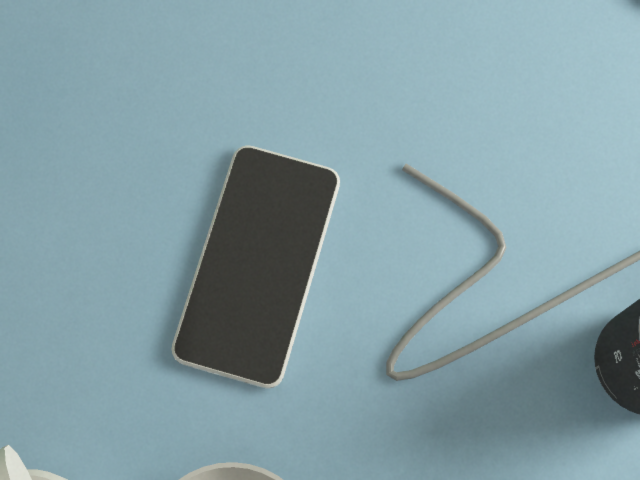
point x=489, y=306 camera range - 80.2 cm
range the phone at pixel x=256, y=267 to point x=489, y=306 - 16.1 cm
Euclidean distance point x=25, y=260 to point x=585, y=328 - 38.5 cm
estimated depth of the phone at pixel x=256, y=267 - 79.5 cm
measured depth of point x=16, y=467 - 58.8 cm
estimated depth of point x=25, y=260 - 79.9 cm
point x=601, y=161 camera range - 83.2 cm
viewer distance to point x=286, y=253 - 79.8 cm
